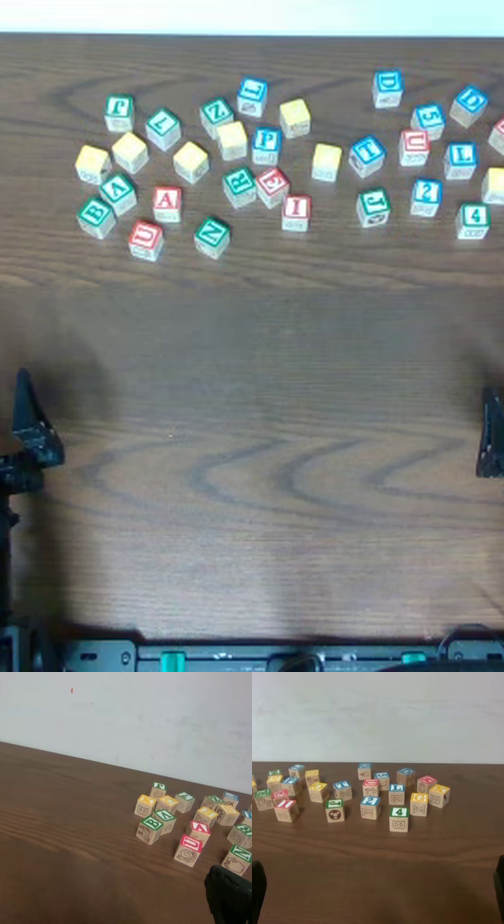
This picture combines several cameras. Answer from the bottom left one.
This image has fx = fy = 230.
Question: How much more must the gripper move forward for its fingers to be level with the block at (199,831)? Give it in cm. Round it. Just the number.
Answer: 24

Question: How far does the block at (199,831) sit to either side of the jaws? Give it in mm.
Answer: 169 to the right

